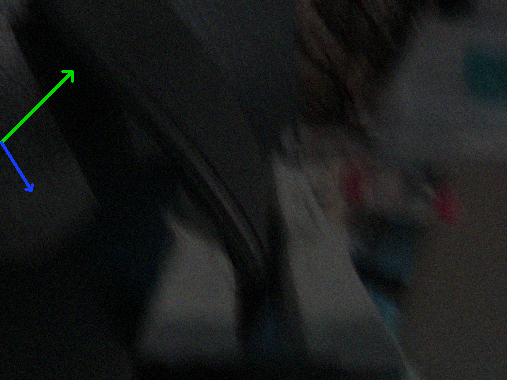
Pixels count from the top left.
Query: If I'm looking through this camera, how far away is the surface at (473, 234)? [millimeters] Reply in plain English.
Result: The depth is 629 mm.
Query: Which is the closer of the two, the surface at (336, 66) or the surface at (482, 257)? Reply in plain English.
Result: The surface at (482, 257) is closer.
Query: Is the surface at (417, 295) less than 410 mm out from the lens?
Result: No
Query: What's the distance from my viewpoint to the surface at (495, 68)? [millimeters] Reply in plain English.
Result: Looks like 460 mm.
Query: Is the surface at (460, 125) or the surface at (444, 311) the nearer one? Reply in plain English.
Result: The surface at (460, 125).
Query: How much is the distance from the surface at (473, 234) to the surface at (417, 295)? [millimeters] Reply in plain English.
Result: 135 mm
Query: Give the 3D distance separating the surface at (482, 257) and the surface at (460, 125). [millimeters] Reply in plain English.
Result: ~244 mm
